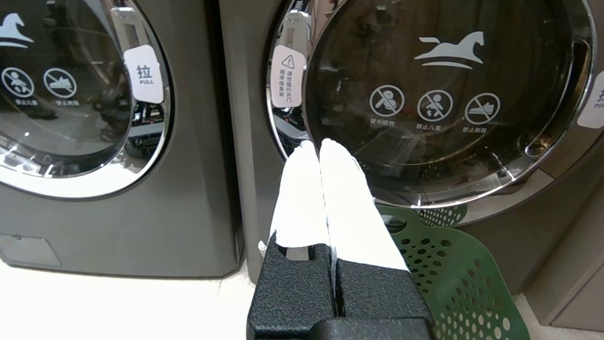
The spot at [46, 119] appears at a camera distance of twenty-five inches.
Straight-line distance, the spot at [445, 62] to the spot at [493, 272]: fifteen inches.
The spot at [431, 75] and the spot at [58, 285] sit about forty inches from each other.
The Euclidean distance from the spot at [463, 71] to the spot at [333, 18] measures eight inches.
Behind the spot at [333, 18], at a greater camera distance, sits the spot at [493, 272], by six inches.
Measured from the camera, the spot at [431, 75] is twenty-one inches away.
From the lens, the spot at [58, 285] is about thirty-five inches away.
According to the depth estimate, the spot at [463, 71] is twenty inches from the camera.
